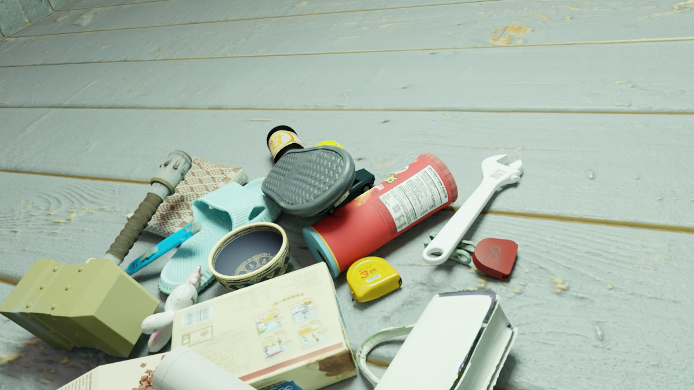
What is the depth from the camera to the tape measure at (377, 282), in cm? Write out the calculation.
Opposite edges: (350, 290), (397, 271)
Actual size across the line of sight ≈ 6.7 cm
Size in the image = √((397 − 350)² + (290 − 271)²) = 51 px
Focal length ≈ 580 px
Distance = focal length × actual size ÷ size in the image = 580 × 6.7 ÷ 51 = 76.2 cm
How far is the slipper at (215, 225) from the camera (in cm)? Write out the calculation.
Opposite edges: (158, 282), (263, 179)
Actual size across the line of sight ≈ 23.1 cm
Size in the image = √((263 − 158)² + (282 − 179)²) = 147 px
Distance = focal length × actual size ÷ size in the image = 580 × 23.1 ÷ 147 = 91.1 cm
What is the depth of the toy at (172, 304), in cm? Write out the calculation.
Opposite edges: (202, 273), (143, 333)
Actual size across the line of sight ≈ 11.3 cm
Size in the image = √((202 − 143)² + (333 − 273)²) = 84 px
Distance = focal length × actual size ÷ size in the image = 580 × 11.3 ÷ 84 = 78.0 cm
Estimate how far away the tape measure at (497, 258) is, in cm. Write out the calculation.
Opposite edges: (474, 250), (514, 263)
Actual size across the line of sight ≈ 5.5 cm
Size in the image = √((514 − 474)² + (263 − 250)²) = 42 px
Distance = focal length × actual size ÷ size in the image = 580 × 5.5 ÷ 42 = 76.0 cm
